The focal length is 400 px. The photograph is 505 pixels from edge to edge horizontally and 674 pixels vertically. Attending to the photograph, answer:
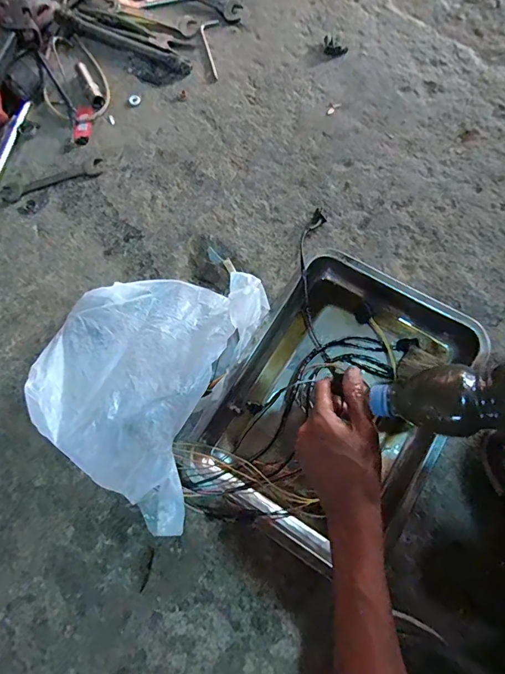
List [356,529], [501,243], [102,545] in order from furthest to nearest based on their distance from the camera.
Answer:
[501,243] → [102,545] → [356,529]

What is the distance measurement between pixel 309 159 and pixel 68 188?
378mm

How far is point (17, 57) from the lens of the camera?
1.980 ft

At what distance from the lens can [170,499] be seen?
45.6 centimetres

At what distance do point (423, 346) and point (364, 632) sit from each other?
0.346m

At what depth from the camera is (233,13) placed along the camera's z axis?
692mm

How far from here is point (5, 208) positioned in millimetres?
613

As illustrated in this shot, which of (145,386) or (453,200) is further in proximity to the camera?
(453,200)

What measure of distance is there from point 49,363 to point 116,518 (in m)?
0.215

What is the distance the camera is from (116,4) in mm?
686

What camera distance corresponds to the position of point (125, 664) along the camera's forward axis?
47.4cm

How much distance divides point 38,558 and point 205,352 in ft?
1.104

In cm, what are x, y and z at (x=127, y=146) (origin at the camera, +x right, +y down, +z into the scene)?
(-19.9, -30.3, 63.6)

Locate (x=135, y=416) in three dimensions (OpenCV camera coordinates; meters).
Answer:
(-0.129, 0.088, 0.441)

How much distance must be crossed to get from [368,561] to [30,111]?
31.28 inches

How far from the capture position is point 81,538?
19.93 inches

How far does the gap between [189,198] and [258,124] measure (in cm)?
17.0

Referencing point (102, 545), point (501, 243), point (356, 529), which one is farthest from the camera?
point (501, 243)

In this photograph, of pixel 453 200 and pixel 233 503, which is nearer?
pixel 233 503

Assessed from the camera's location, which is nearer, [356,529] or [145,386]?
[356,529]

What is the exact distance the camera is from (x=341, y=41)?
68.0 cm

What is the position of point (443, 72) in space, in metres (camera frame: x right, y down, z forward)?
(0.316, -0.437, 0.661)

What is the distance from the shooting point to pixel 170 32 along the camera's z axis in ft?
2.231
